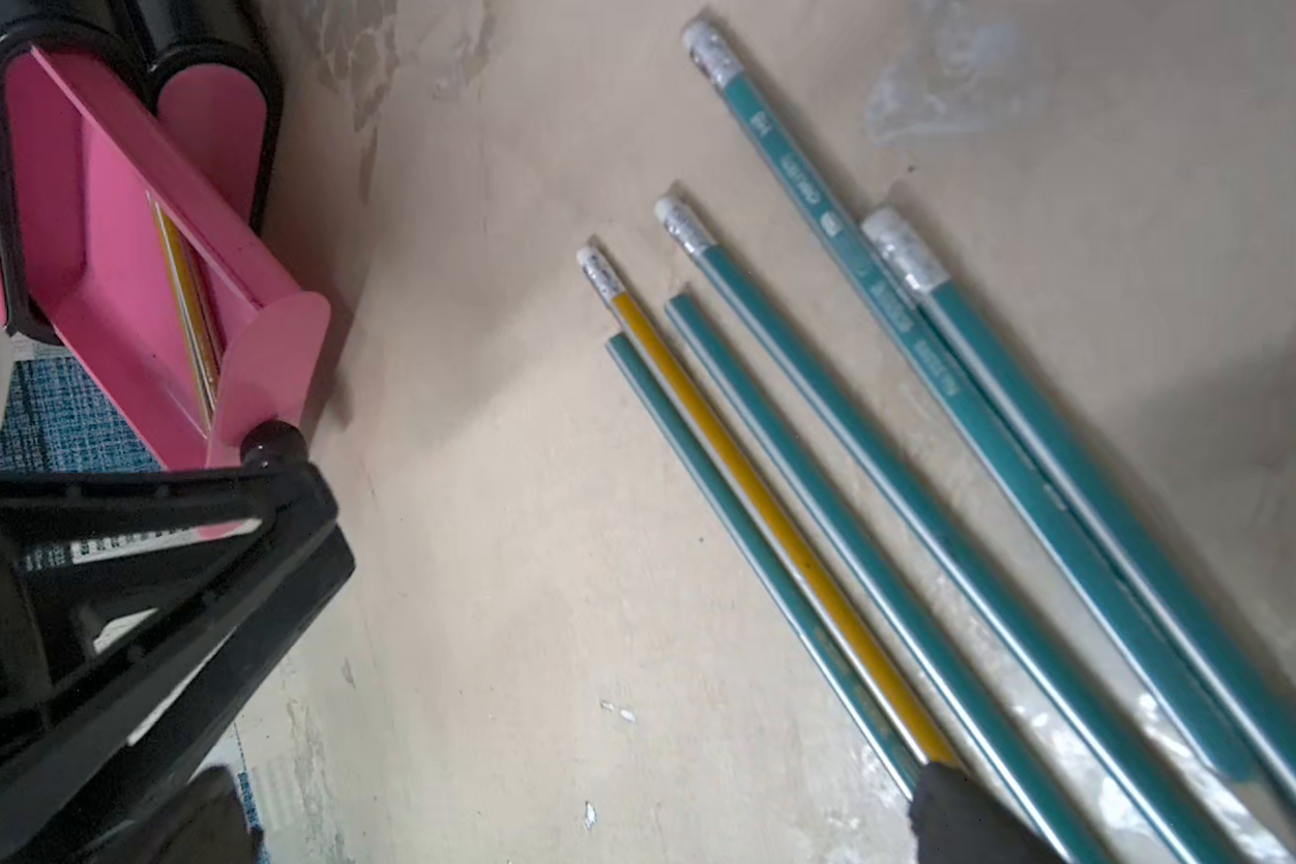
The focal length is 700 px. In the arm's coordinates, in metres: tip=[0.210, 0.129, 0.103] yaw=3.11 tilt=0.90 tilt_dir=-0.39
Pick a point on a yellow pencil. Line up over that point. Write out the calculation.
Yellow pencil: at (842, 619)
Spot straight below the gripper: (891, 622)
Gap right in the image ≈ -0.012 m
Gap up in the image ≈ -0.003 m
Image right, in the arm's axes = (cos(yaw), sin(yaw)) = (cos(3.11), sin(3.11)) = (-1.000, 0.032)
Image up, in the arm's axes = (-sin(yaw), cos(yaw)) = (-0.032, -1.000)
Move = gap right · image right + gap up · image up = -0.012 · (-1.000, 0.032) + (-0.003) · (-0.032, -1.000) = (0.012, 0.003) m
New position = tip + move = (0.210, 0.129) + (0.012, 0.003) = (0.222, 0.132) m
Distance to move = √(0.012² + 0.003²) = 0.012 m
Lined up already (within 0.02 m)? 0.012 < 0.02, so yes
